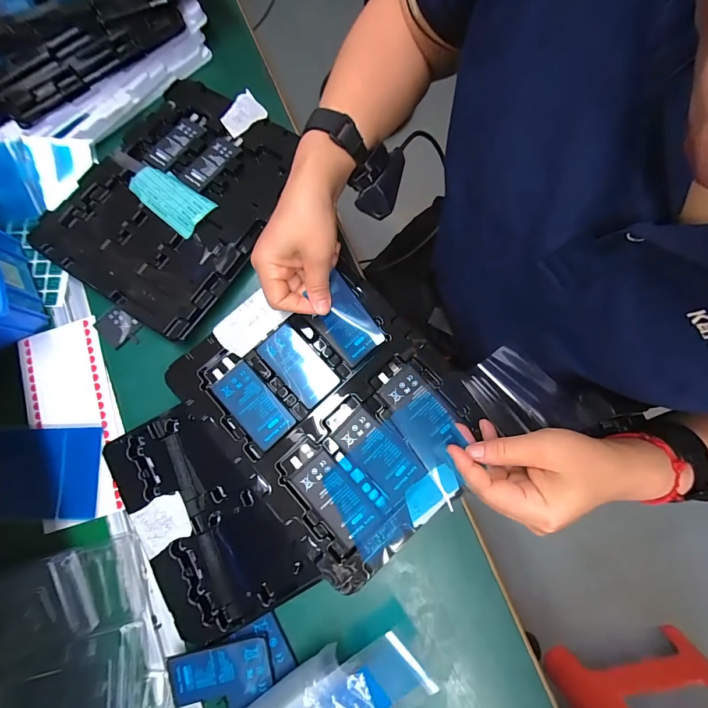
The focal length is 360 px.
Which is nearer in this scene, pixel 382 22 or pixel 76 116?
pixel 382 22

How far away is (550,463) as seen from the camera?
0.816 ft

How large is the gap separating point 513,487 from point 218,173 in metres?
0.434

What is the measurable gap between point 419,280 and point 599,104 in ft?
1.036

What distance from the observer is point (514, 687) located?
31.6 cm

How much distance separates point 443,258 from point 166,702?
19.91 inches

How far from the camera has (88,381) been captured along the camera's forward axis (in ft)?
1.246

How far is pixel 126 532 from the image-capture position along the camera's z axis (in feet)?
1.155

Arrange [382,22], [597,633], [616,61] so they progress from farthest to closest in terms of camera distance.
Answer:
[597,633]
[382,22]
[616,61]

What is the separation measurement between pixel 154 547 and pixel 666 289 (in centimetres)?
44.4

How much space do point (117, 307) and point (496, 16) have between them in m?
0.408

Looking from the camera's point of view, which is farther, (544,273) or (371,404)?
(371,404)

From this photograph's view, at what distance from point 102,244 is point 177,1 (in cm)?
28.7

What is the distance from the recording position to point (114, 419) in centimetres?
37.1

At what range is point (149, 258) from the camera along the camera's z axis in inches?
15.27

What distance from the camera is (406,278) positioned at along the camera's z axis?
19.93 inches

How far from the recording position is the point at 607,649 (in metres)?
0.952

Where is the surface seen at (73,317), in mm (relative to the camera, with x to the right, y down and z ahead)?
(-313, -41, 396)

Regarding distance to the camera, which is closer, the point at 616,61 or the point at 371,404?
the point at 616,61

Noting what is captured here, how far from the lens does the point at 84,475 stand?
1.201ft

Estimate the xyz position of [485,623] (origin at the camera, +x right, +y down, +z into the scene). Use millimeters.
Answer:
(120, 246, 323)

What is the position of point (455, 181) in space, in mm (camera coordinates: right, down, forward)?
(86, -146, 301)

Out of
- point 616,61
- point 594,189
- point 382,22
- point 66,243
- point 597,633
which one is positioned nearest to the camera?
point 616,61
